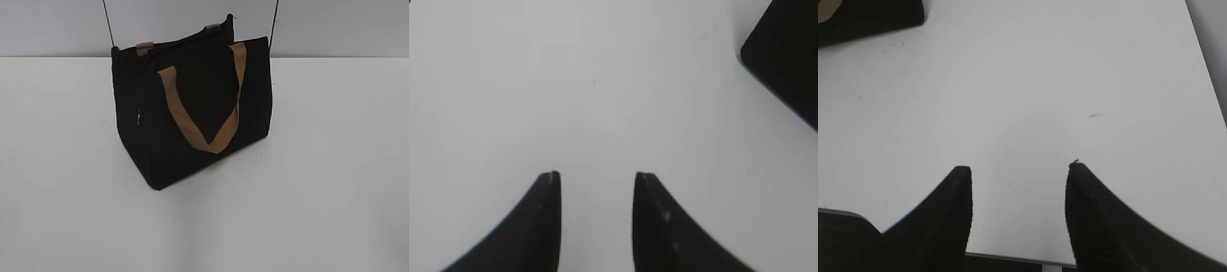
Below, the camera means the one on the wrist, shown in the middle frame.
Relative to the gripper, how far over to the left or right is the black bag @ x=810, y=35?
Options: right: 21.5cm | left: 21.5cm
right: 21.5cm
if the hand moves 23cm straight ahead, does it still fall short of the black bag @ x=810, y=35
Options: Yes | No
Yes
